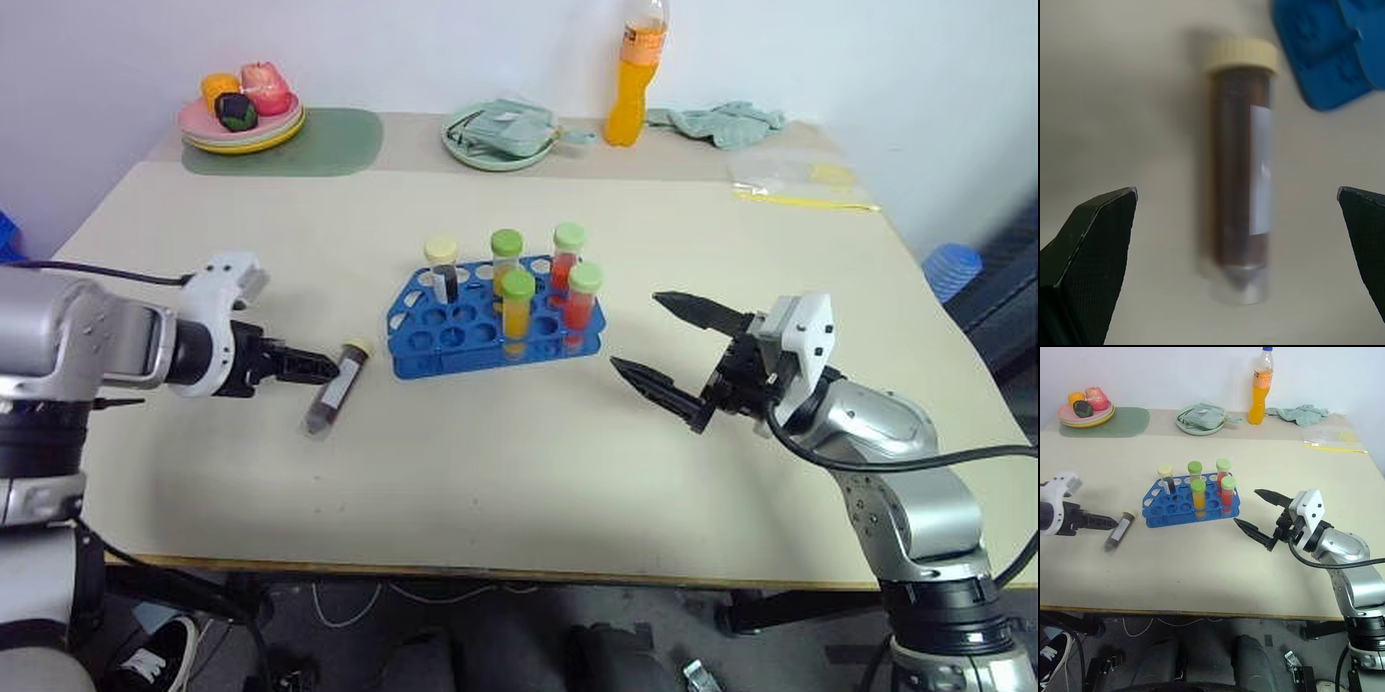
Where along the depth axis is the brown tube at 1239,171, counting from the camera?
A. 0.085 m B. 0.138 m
B
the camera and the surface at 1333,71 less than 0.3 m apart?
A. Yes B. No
A
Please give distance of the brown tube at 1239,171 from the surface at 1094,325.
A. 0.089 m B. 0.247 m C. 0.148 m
A
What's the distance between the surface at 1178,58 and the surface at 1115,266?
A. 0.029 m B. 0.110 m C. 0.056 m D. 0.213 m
B
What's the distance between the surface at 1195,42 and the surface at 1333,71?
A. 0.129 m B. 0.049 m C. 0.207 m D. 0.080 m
D
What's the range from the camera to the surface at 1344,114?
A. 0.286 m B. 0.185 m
B
